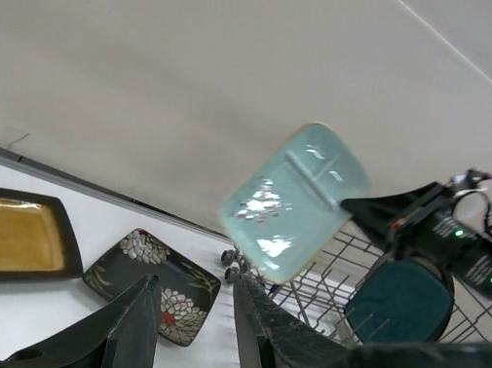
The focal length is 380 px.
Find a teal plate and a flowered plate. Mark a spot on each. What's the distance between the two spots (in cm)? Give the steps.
Teal plate: pixel (280, 218), depth ≈ 49.3 cm
Flowered plate: pixel (191, 287), depth ≈ 66.0 cm
Offset across the image ≈ 16.5 cm
Depth offset = 66.0 − 49.3 = 16.7 cm
Total distance = √(offset across the image² + depth offset²) = √(16.5² + 16.7²) = 23.5 cm
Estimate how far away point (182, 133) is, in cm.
74.5
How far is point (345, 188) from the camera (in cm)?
52.4
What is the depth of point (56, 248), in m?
0.577
